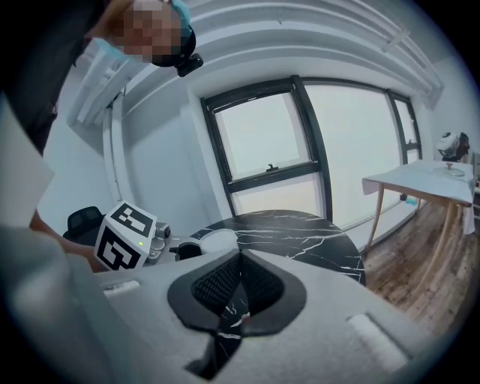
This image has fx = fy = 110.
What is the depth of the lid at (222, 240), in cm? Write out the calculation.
Real size ≈ 6.0 cm
Opposite edges: (198, 242), (237, 239)
Apparent size = √((237 - 198)² + (242 - 239)²) = 39 px
Depth = focal length × real size / apparent size = 110 × 6.0 / 39 = 16.9 cm
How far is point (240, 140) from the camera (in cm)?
100.2
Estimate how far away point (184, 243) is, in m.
0.18
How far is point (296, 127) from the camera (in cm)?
93.1
